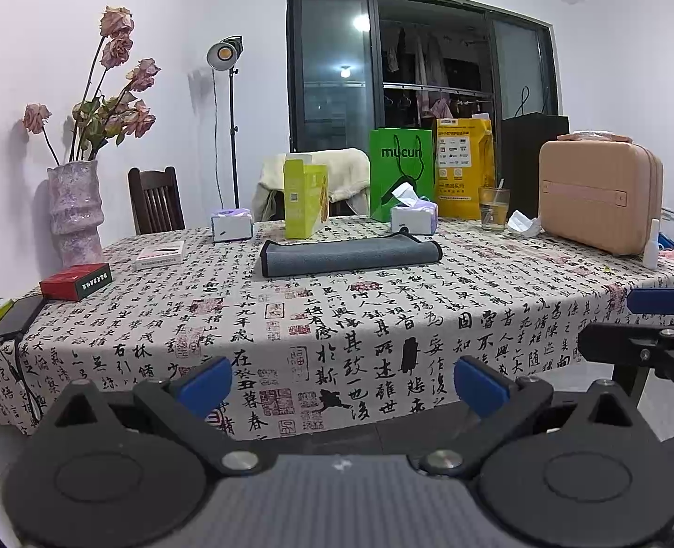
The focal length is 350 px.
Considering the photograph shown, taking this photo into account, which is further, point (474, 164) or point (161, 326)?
point (474, 164)

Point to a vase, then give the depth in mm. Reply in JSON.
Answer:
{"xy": [73, 214], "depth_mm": 573}

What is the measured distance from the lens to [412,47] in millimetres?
3178

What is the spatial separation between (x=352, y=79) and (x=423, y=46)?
1.623 meters

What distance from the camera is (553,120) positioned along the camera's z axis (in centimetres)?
75.3

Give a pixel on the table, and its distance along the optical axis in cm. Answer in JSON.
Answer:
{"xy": [393, 317], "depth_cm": 37.7}

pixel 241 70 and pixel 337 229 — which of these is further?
pixel 241 70

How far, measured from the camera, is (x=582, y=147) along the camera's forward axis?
58.5cm

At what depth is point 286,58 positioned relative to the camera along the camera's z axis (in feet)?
6.729

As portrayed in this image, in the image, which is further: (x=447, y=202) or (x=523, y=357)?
(x=447, y=202)

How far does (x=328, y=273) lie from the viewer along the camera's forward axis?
0.541 m

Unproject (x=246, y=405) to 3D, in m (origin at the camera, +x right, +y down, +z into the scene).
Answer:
(-0.102, 0.147, 0.362)

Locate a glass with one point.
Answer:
[493, 208]

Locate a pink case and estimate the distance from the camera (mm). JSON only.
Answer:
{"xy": [598, 195], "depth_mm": 563}

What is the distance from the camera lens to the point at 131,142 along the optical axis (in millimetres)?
1056

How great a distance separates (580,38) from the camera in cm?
215.8

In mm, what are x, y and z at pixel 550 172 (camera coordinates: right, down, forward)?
(511, -244, 700)

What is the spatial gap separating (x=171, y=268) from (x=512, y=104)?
297.4 cm

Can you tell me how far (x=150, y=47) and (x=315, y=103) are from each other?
4.579 feet

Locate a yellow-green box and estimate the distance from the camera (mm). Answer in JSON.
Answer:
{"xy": [305, 197], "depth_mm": 772}

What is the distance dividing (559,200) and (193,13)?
2222 mm

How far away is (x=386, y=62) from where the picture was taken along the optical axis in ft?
10.666
